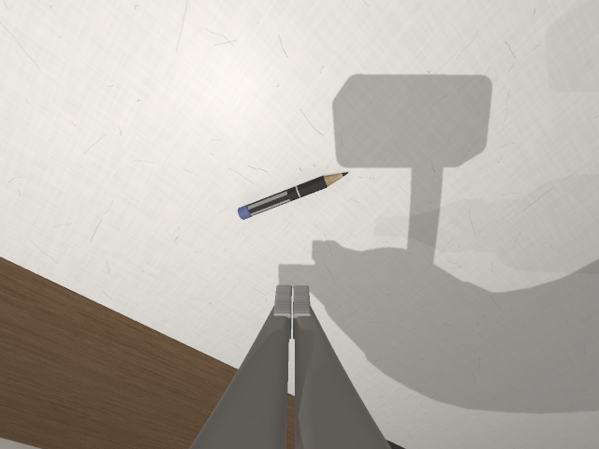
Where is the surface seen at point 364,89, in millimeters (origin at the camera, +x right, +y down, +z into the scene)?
(46, -95, 171)

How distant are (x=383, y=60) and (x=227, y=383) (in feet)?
5.80

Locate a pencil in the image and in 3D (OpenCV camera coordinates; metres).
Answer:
(288, 195), at (-0.009, -0.023, 0.193)

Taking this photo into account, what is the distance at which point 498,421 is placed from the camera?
0.38 m

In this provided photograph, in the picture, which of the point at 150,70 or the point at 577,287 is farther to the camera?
the point at 577,287

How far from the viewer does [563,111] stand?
182 millimetres

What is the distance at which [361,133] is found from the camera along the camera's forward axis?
0.602 ft

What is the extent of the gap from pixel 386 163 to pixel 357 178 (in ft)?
0.08

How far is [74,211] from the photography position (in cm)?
20.3

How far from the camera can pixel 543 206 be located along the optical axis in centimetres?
21.6

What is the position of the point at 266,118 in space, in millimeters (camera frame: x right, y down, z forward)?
(-24, -77, 177)

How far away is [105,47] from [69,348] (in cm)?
176.6

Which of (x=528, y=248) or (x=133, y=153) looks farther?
(x=528, y=248)

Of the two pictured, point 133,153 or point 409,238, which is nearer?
point 133,153

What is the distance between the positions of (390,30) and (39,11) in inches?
8.46

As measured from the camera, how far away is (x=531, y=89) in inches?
6.87

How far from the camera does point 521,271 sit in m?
0.25

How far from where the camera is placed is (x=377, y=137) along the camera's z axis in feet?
0.61
